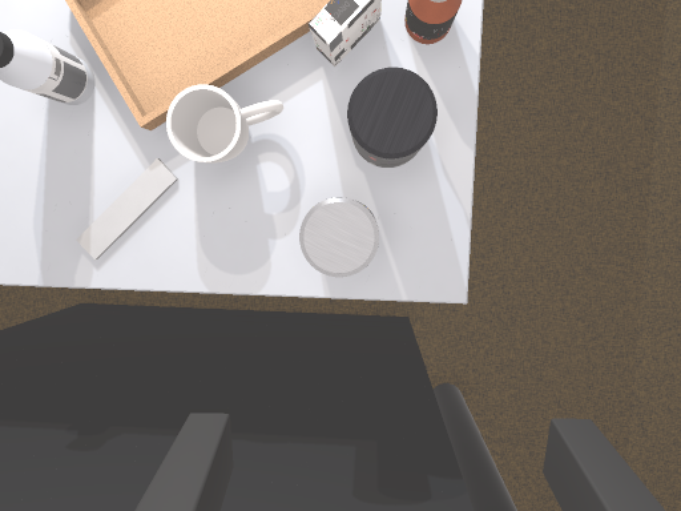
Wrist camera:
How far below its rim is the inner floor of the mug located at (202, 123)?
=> 2.2 inches
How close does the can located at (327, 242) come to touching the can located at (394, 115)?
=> 1.6 inches
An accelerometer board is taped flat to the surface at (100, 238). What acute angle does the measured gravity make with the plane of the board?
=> 90°
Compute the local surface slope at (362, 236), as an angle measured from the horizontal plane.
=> 0°
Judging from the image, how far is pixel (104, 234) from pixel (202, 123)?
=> 6.3 inches
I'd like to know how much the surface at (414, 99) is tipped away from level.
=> 0°
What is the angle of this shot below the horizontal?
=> 84°
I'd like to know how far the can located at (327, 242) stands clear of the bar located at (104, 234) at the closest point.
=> 6.0 inches
